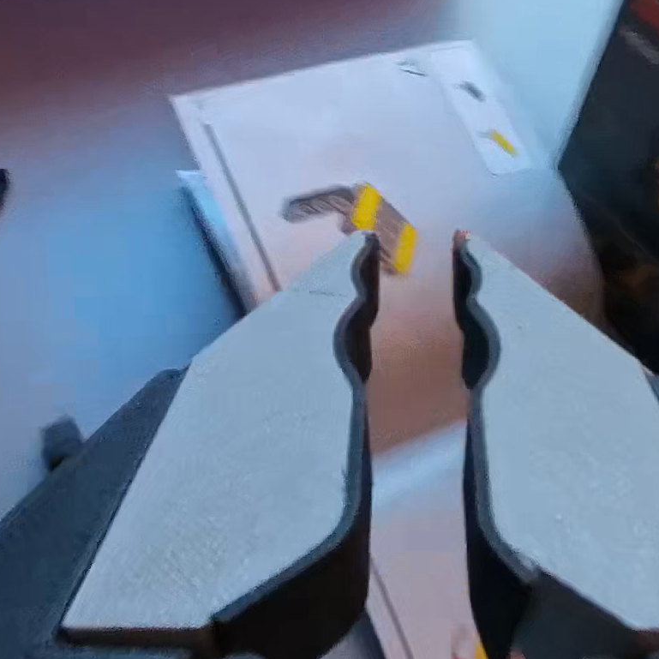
Q1. Estimate how far from the lens point column 218, row 169 is. [inches] Answer in JSON.
A1. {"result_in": 7.5}

Q2. In this image, which is closer: point column 116, row 84 or point column 359, row 610? Answer in JSON.
A2. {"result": "point column 359, row 610"}

Q3. Tell me how far into the scene point column 332, row 542 sits, measured from the camera. [inches] Answer in JSON.
A3. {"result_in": 2.9}

Q4. Please report the distance between the lens and point column 191, row 248. [inches] Answer in JSON.
A4. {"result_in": 9.2}

